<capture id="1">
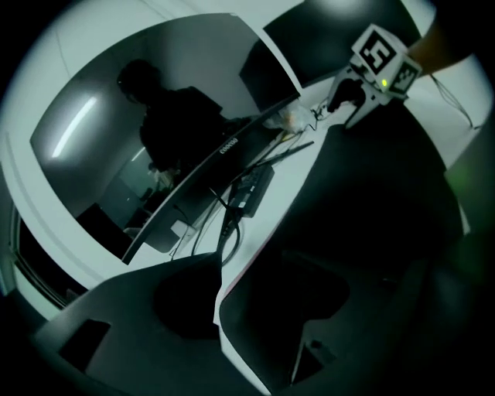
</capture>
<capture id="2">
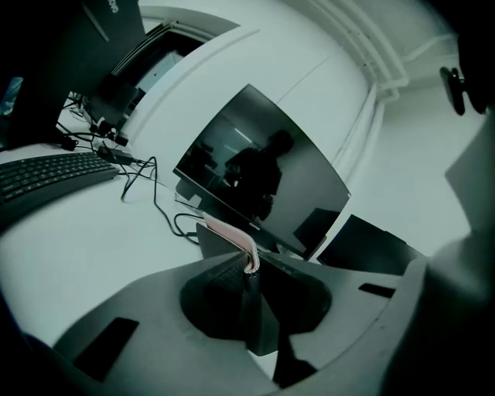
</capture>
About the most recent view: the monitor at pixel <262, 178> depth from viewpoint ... 0.35 m
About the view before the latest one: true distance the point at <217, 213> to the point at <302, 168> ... 0.21 m
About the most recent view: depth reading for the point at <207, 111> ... 0.46 m
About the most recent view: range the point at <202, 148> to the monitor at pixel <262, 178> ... 0.20 m
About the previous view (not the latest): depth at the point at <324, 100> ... 0.43 m
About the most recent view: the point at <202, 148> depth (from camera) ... 0.31 m
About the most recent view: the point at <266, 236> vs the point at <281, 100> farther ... The point at <281, 100>
